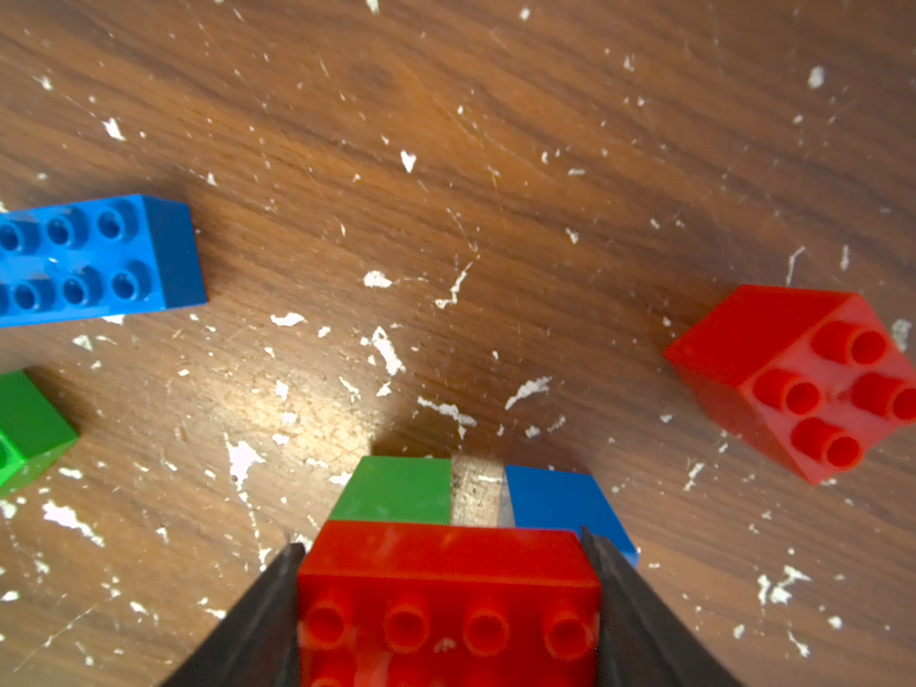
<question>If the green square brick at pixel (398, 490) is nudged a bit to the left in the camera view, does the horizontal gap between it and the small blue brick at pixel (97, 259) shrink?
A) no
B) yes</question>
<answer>B) yes</answer>
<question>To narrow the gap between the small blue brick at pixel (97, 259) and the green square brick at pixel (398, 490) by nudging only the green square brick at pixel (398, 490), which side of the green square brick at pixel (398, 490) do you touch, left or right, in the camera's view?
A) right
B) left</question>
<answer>A) right</answer>
